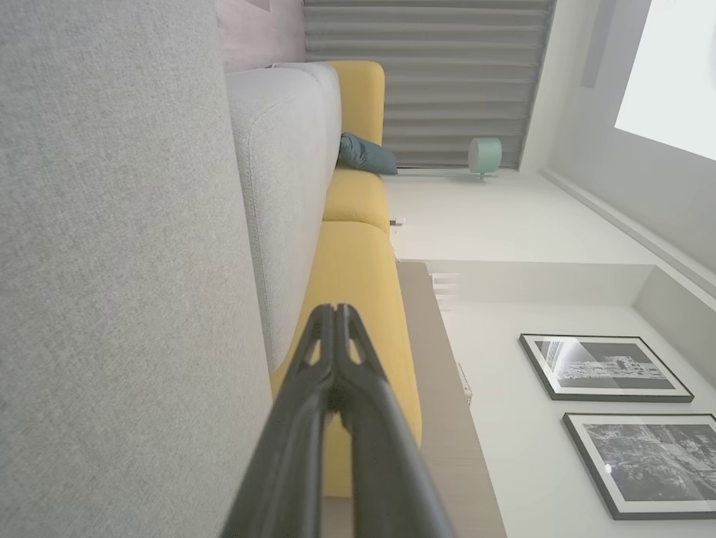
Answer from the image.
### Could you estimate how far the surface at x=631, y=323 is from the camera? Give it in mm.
2142 millimetres

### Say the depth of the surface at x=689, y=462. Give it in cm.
135.9 centimetres

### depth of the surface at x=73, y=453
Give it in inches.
6.1 inches

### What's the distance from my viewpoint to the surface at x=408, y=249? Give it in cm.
221.8 centimetres

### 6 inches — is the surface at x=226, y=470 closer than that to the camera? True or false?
false

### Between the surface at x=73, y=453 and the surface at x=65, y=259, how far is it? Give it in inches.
3.4 inches

